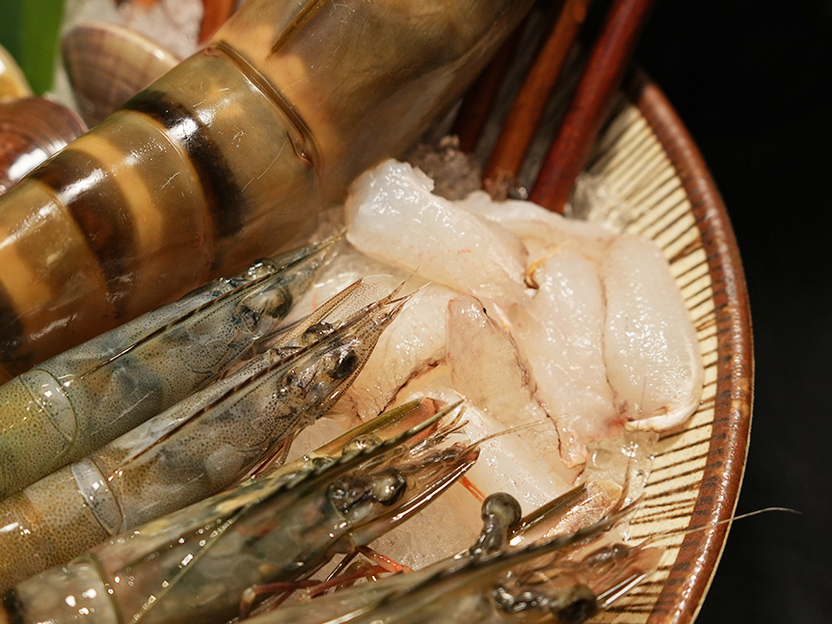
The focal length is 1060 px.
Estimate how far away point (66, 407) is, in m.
0.173
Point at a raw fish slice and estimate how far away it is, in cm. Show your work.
Location: (569, 350)
Edge pixels: (557, 249), (583, 460)
Size in the image = √((583 − 557)² + (460 − 249)²) = 213 px
Physical size ≈ 4.0 cm
Depth = focal length × physical size / size in the image = 1060 × 4.0 / 213 = 19.9 cm
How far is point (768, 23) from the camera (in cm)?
28.7
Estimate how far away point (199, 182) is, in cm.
18.9
